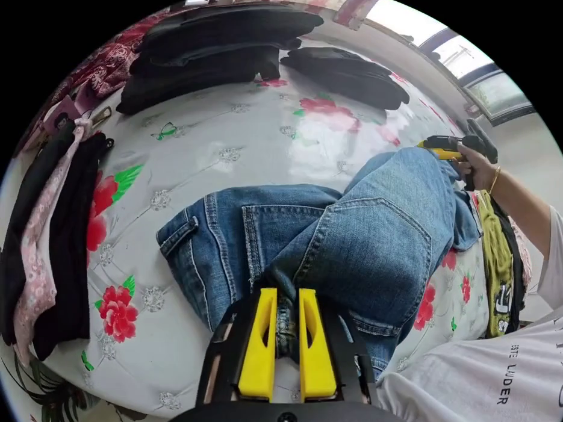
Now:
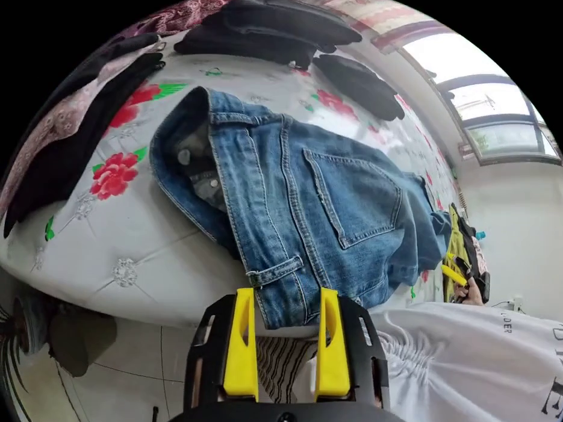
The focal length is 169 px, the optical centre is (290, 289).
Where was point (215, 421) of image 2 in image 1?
on the gripper
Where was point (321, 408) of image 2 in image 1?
on the gripper
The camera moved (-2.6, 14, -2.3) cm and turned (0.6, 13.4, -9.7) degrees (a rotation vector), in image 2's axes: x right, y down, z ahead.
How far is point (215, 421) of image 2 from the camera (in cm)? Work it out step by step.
In image 1: it moves with the camera, so can't triangulate
Depth ≈ 4.3 cm
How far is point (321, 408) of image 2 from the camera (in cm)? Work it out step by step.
In image 1: it moves with the camera, so can't triangulate
Depth ≈ 5.0 cm
